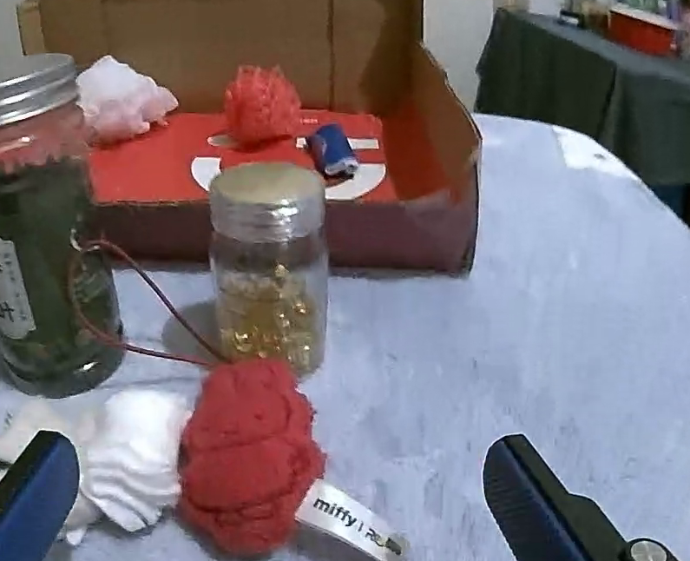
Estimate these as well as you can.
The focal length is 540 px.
The point at (108, 423) is at a depth of 156 millimeters.
The red knitted ball @ (262, 104) is at a depth of 377 millimeters.
The desk @ (586, 346) is at a depth of 232 millimeters.
